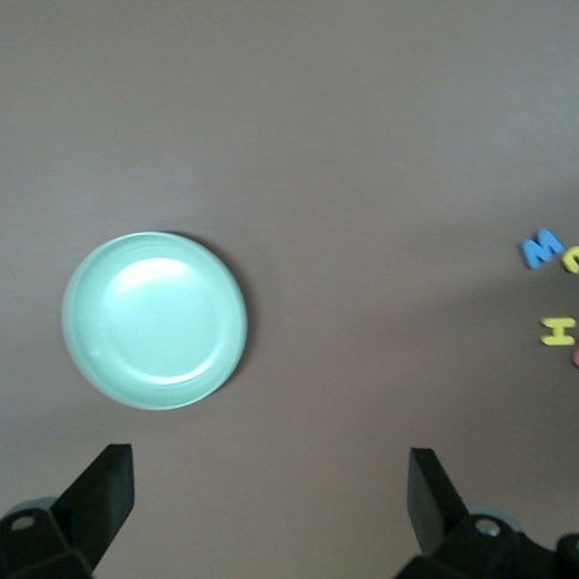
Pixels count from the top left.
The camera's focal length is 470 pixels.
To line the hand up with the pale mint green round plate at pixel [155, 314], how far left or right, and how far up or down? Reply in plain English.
157 millimetres to the left and 8 millimetres up to line up with the pale mint green round plate.
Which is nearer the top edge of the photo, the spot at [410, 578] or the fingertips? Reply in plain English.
The fingertips are closer to the top edge than the spot at [410, 578].
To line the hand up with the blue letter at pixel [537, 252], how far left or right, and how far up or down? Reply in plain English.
264 millimetres to the right and 78 millimetres up to line up with the blue letter at pixel [537, 252].
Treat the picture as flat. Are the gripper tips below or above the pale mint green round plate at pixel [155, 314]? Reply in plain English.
In the picture, the gripper tips are below the pale mint green round plate at pixel [155, 314].
